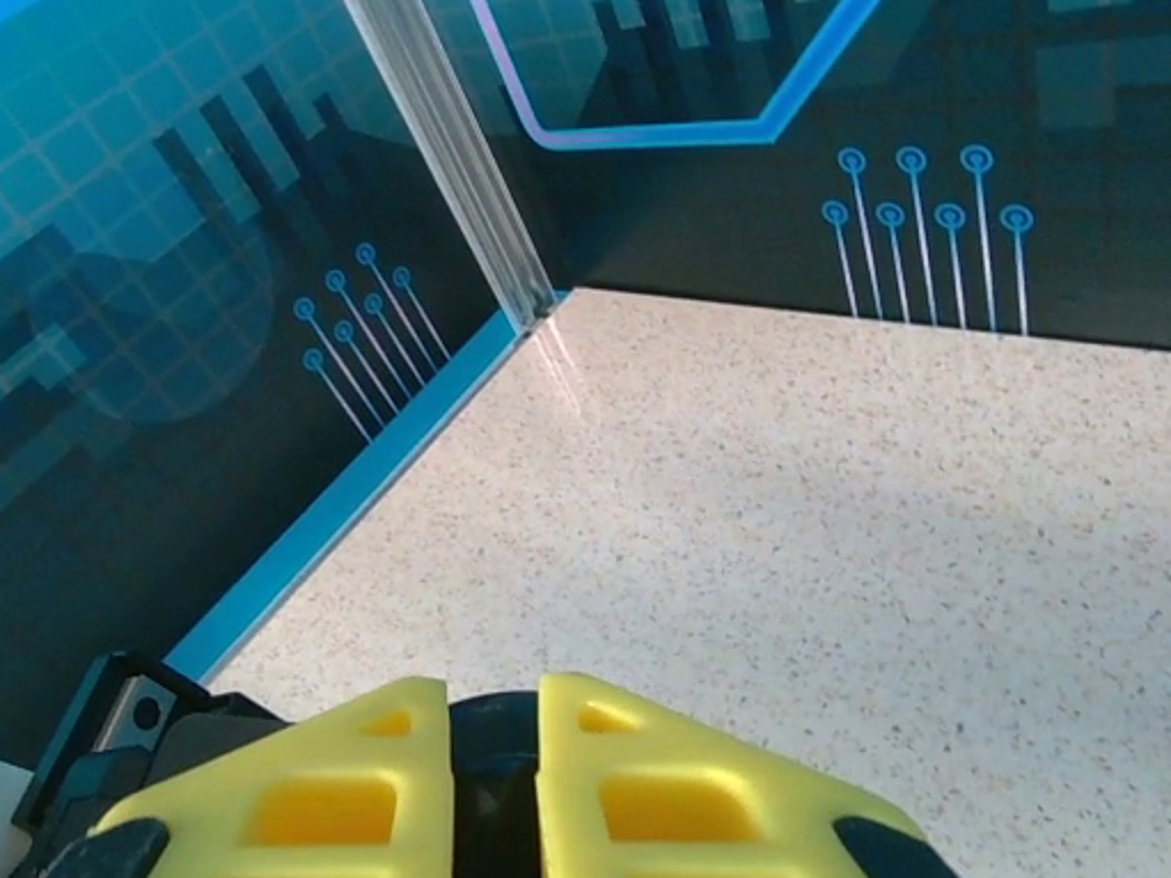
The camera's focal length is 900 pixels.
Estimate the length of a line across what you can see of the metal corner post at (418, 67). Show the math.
Real size ≈ 5.5 cm
Edge pixels: (386, 84), (446, 54)
Size in pixels = √((446 − 386)² + (84 − 54)²) = 67 px
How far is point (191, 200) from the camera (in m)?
0.649
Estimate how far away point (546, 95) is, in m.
0.697
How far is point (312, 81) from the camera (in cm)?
69.9
